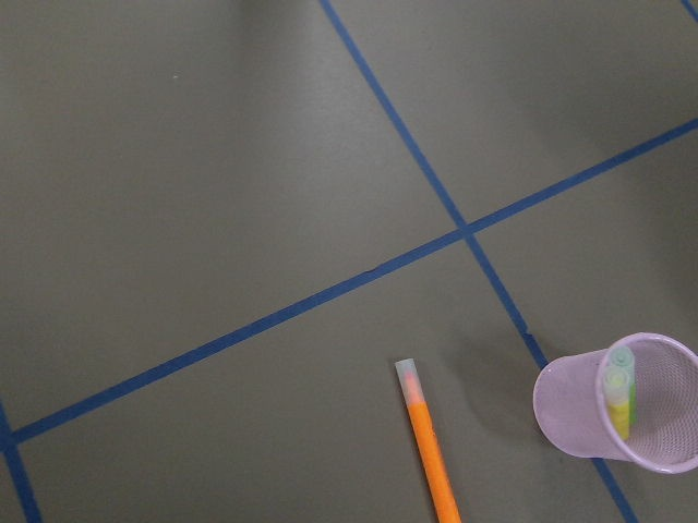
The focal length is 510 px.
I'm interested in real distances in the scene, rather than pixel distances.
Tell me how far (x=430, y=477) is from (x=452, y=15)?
448 millimetres

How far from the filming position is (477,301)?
441 mm

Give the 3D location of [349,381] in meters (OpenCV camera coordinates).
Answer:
(0.000, 0.095, 0.408)

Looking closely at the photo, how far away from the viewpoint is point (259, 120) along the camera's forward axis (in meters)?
0.464

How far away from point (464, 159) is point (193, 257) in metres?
0.263

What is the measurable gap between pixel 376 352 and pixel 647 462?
20.1 centimetres

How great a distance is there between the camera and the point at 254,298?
41.7cm

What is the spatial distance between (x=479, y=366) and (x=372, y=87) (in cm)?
27.9

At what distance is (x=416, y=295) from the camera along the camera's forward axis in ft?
1.429

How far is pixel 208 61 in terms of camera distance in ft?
1.560

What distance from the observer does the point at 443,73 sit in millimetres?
505

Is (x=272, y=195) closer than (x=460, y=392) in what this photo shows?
No

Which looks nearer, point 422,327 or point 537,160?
point 422,327

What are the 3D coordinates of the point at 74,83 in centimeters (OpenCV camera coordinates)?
(-24.5, -16.2, 45.2)

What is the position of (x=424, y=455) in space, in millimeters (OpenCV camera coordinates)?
(58, 148, 388)

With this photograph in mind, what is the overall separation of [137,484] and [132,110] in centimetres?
31.2

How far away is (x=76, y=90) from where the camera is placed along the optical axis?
1.476 ft

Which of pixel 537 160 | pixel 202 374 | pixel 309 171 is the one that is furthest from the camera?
pixel 537 160

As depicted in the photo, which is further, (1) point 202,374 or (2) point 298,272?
(2) point 298,272

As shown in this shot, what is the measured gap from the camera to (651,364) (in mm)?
365

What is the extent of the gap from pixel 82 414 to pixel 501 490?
32.6 cm

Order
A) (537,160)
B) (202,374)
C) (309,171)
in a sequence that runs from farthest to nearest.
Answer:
(537,160) → (309,171) → (202,374)

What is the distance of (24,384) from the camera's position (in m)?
0.377
